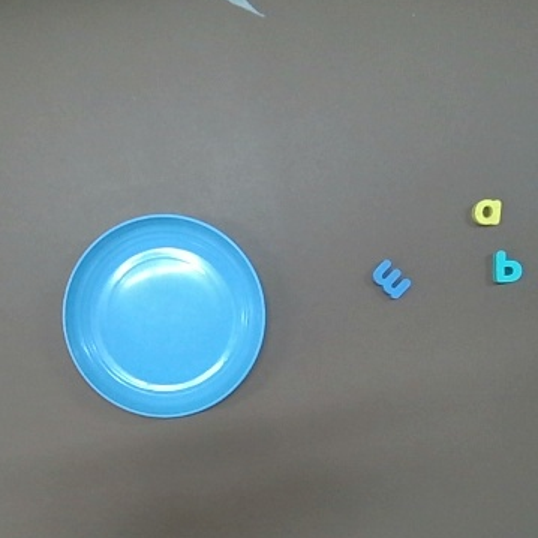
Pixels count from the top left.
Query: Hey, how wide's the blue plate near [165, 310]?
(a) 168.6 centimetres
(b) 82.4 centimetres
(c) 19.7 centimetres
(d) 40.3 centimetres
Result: (c) 19.7 centimetres
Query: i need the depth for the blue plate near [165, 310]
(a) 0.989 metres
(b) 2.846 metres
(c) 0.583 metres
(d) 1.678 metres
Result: (c) 0.583 metres
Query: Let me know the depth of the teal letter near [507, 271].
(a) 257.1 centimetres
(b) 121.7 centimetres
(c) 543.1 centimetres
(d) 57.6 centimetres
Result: (d) 57.6 centimetres
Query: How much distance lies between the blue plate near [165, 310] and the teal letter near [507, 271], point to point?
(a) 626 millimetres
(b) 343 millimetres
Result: (b) 343 millimetres
